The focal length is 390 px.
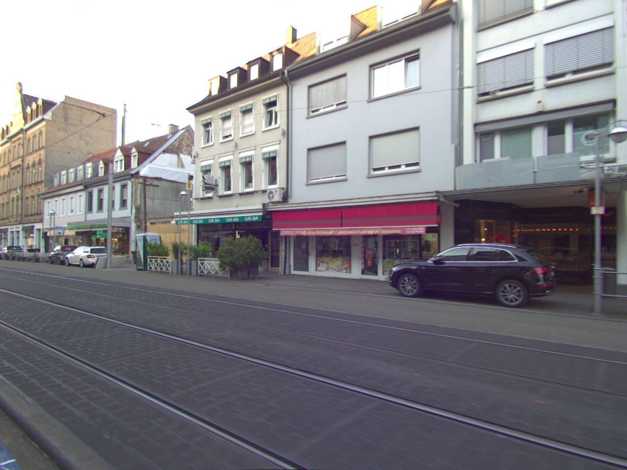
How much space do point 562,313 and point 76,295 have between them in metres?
12.7

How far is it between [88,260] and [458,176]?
24240 mm

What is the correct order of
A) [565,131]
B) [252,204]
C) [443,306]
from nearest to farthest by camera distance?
1. [443,306]
2. [565,131]
3. [252,204]

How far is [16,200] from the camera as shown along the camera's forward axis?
5044 cm

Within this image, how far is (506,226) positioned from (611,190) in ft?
23.1

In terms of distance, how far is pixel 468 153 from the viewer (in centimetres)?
1543

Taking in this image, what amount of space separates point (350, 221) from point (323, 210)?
1.47 m

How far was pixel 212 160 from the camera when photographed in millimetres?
24929

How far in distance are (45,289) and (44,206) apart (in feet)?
132

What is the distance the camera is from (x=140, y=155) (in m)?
33.0

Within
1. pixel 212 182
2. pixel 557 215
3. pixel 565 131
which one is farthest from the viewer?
pixel 212 182

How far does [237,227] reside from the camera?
23277 mm

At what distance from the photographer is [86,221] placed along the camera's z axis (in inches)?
1446

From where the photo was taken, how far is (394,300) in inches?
464

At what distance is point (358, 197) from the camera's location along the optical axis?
60.0 ft

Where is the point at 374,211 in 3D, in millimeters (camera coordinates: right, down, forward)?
(2448, -927, 16128)

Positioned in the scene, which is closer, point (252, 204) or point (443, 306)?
point (443, 306)

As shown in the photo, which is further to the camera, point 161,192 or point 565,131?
point 161,192

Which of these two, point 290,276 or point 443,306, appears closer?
point 443,306

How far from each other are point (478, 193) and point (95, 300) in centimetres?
1227

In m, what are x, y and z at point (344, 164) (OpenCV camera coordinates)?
(1.48, -3.29, 18.97)

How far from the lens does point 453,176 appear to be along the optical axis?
15.7 metres

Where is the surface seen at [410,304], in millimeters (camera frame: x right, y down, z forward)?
(2674, 1876, 11113)
